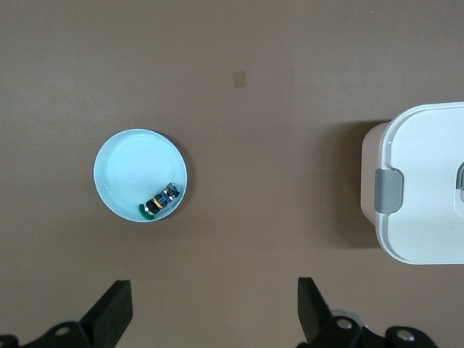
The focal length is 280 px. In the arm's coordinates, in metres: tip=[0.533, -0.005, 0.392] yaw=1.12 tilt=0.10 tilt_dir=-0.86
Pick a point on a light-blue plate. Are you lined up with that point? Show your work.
Light-blue plate: pixel (138, 162)
Where the gripper would land: (237, 172)
Gap right in the picture ≈ -0.197 m
Gap up in the picture ≈ 0.022 m
Picture right, in the arm's axes = (cos(yaw), sin(yaw)) = (cos(1.12), sin(1.12)) = (0.436, 0.900)
Picture up, in the arm's axes = (-sin(yaw), cos(yaw)) = (-0.900, 0.436)
Move = gap right * picture right + gap up * picture up = -0.197 * (0.436, 0.900) + 0.022 * (-0.900, 0.436) = (-0.106, -0.168) m
Target = tip + move = (0.533, -0.005) + (-0.106, -0.168) = (0.427, -0.173) m
Distance to move = sqrt((-0.106)^2 + (-0.168)^2) = 0.199 m
Lined up (within 0.02 m)? 0.199 >= 0.02, so no
